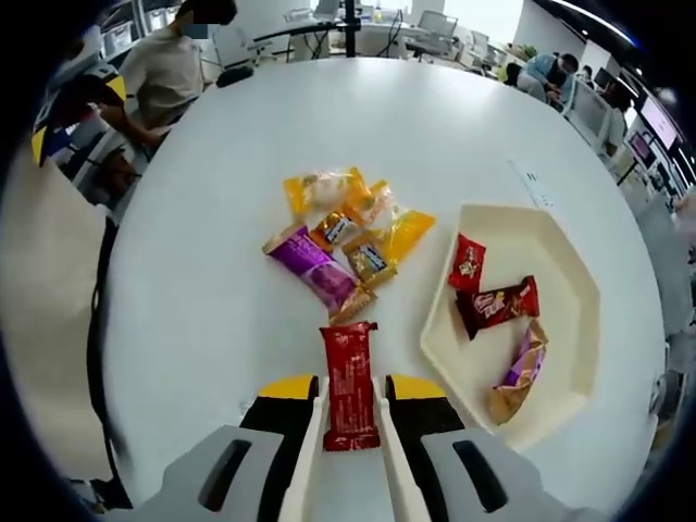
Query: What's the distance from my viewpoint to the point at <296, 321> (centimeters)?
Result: 15.9
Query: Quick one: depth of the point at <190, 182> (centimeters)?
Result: 22.2
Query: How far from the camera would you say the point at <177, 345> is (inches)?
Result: 5.8
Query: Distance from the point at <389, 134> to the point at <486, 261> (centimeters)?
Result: 19.0
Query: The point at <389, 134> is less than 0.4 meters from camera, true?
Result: Yes.
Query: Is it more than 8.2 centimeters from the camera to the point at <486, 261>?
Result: Yes.
